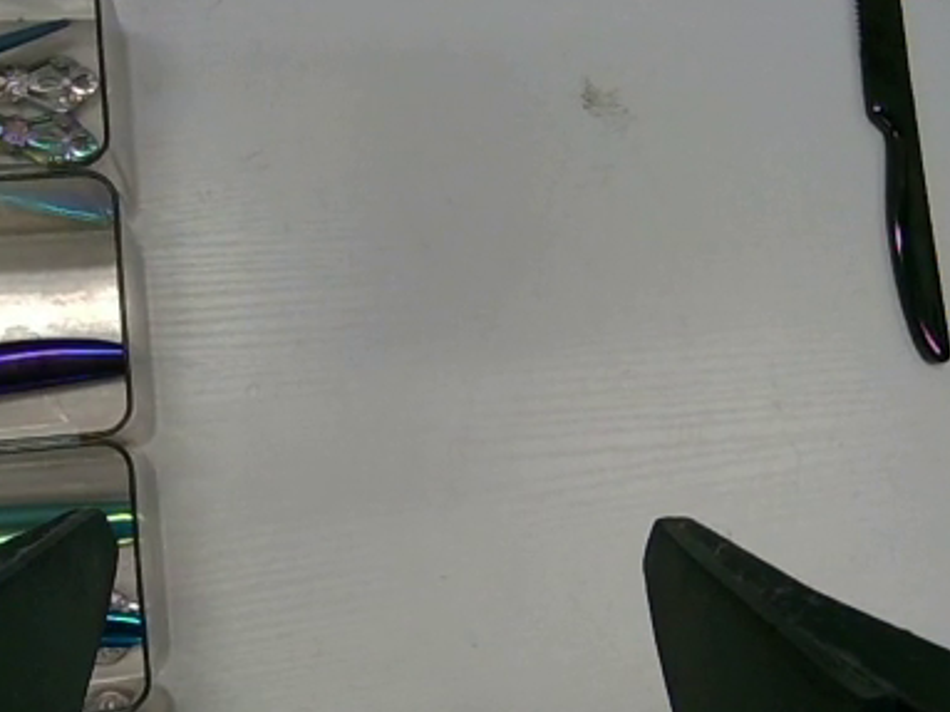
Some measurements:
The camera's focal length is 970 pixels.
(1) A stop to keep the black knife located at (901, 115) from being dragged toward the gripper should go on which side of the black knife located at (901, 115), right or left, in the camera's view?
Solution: left
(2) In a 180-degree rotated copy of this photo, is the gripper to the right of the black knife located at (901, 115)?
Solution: yes
